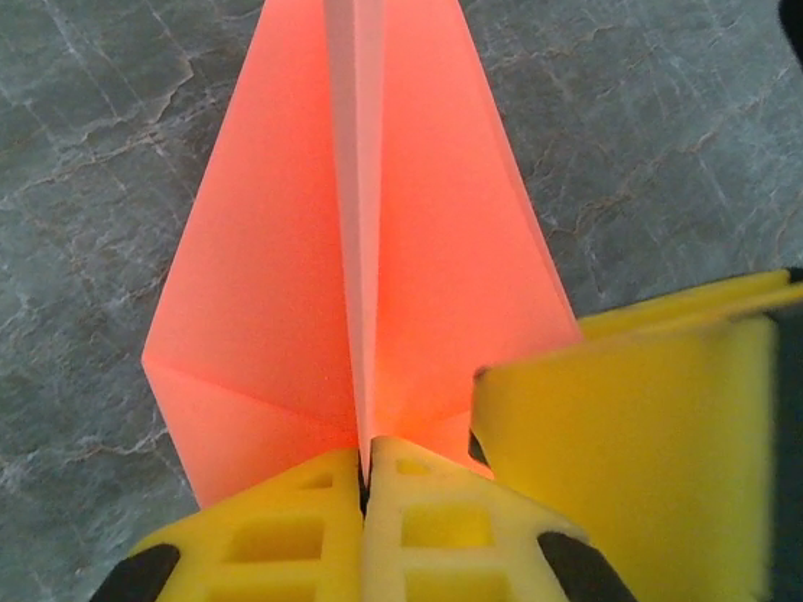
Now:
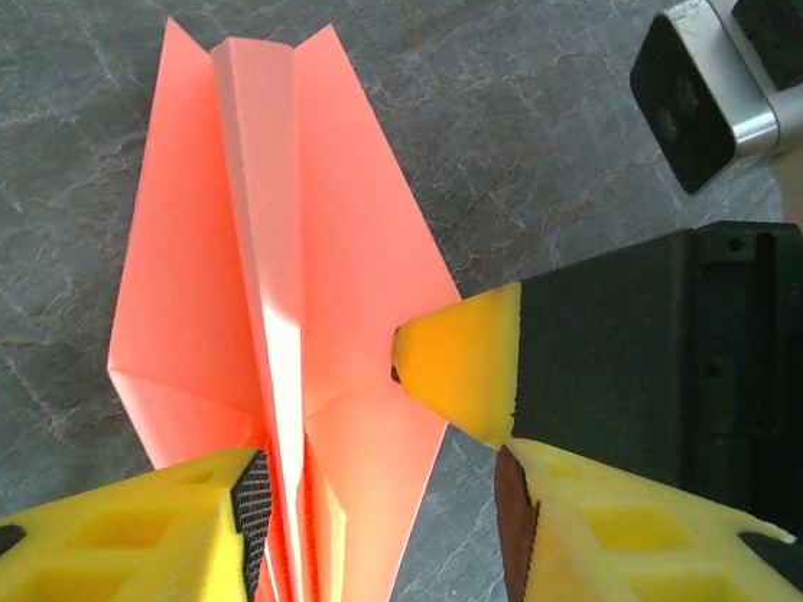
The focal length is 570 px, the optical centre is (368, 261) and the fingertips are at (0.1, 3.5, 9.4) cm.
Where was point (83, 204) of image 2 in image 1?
[40, 205]
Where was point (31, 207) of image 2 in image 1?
out of view
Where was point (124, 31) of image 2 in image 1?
out of view
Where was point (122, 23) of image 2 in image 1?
out of view
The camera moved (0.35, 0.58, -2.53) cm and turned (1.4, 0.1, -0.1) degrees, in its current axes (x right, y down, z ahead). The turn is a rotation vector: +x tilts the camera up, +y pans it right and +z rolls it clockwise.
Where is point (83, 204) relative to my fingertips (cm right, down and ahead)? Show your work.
Match in image 1: (40, 205)
Lens distortion: small
Without the rotation = (40, 205) rotated by (-1.4, -0.1, 0.1) degrees = (39, 218)
Disparity in x = 39 − 83 = -44 px
Pixels from centre = 39 − 368 = -329 px
Depth = (focal length × move right − pixels from centre × move ahead) / disparity = (570 × 0.35 − (-329) × (-2.53)) / (-44) = (199.5 − 832.37) / (-44) = -632.87 / (-44) = 14.4 cm
Right of the camera = (x − centre x) × depth / focal length = (83 − 368) × 14.4 / 570 = -7.2 cm
Down from the camera = (y − centre y) × depth / focal length = (204 − 261) × 14.4 / 570 = -1.4 cm
From the fingertips = (right, down, depth) − fingertips = (-7.2, -1.4, 14.4) − (0.1, 3.5, 9.4) = (-7.3, -4.9, 5.0) cm
Is that point where the fingertips would close? no
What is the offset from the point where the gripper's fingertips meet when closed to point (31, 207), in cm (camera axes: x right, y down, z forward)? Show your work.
Match in image 1: out of view, so can't triangulate
Estimated depth ≈ 14.3 cm
Right of the camera ≈ -8.6 cm
Down from the camera ≈ -1.4 cm
From the fingertips = (right, down, depth) − fingertips = (-8.6, -1.4, 14.3) − (0.1, 3.5, 9.4) = (-8.7, -4.9, 4.9) cm
Is that point where the fingertips would close? no
